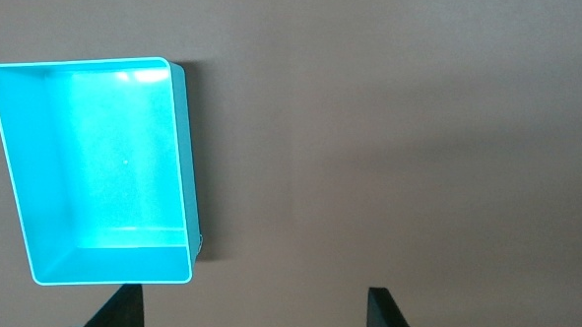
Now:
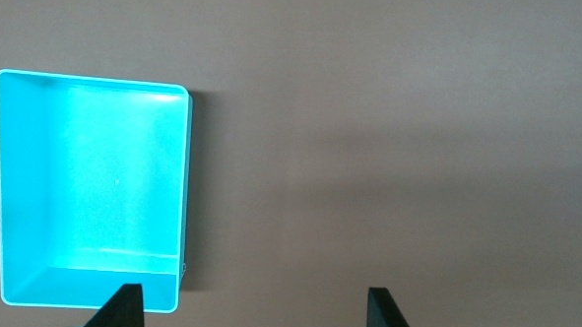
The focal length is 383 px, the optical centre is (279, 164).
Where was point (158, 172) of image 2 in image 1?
[161, 148]
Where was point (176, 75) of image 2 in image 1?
[165, 47]
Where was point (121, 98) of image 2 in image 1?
[115, 79]
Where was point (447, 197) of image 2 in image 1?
[467, 142]
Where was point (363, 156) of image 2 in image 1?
[369, 107]
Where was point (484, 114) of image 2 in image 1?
[502, 45]
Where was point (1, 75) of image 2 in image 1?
out of view
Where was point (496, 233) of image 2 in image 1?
[528, 176]
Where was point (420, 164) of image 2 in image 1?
[432, 110]
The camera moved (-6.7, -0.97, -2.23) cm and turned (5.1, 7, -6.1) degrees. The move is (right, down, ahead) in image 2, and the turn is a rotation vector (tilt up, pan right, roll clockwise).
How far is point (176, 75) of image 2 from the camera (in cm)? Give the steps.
In image 1: (165, 47)
Lens distortion: small
Corrected for the turn = (165, 47) rotated by (-5.1, -7, 6.1) degrees = (127, 65)
Parallax in x = 127 - 176 = -49 px
Pixels from centre = 127 - 279 = -152 px
Depth = (focal length * move right - pixels from centre * move ahead) / parallax = (383 * (-6.7) - (-152) * (-2.23)) / (-49) = (-2566.1 - 338.96) / (-49) = -2905.06 / (-49) = 59.3 cm
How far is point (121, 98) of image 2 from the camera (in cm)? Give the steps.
In image 1: (115, 79)
Lens distortion: small
Corrected for the turn = (115, 79) rotated by (-5.1, -7, 6.1) degrees = (69, 90)
Parallax in x = 69 - 121 = -52 px
Pixels from centre = 69 - 279 = -210 px
Depth = (focal length * move right - pixels from centre * move ahead) / parallax = (383 * (-6.7) - (-210) * (-2.23)) / (-52) = (-2566.1 - 468.3) / (-52) = -3034.4 / (-52) = 58.4 cm
